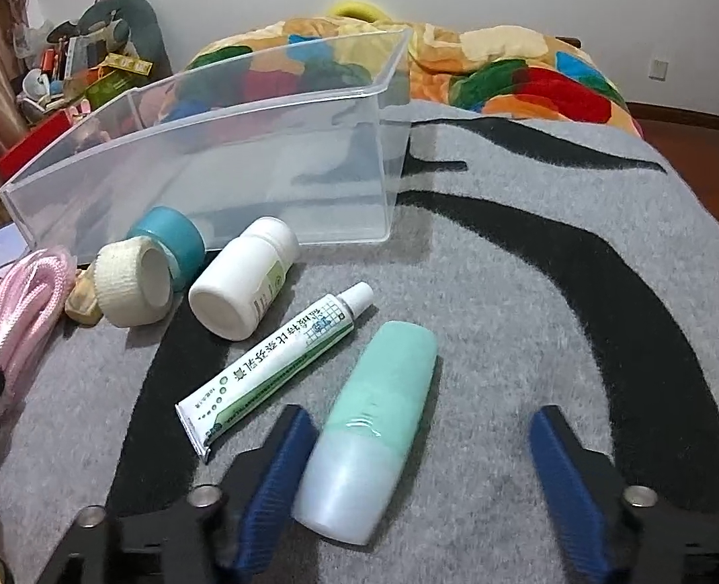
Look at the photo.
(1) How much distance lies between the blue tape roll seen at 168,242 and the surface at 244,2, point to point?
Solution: It comes to 176.7 centimeters.
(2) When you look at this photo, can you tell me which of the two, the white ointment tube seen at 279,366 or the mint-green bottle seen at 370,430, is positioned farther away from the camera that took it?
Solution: The white ointment tube is the farther one.
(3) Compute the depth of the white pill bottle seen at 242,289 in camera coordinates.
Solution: I'd estimate 14.6 centimeters.
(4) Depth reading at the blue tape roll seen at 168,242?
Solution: Around 17.6 centimeters.
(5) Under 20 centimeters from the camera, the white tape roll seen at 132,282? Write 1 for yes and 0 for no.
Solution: 1
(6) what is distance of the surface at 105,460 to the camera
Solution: I'd estimate 12.8 centimeters.
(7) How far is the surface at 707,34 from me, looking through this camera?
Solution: I'd say 106.8 centimeters.
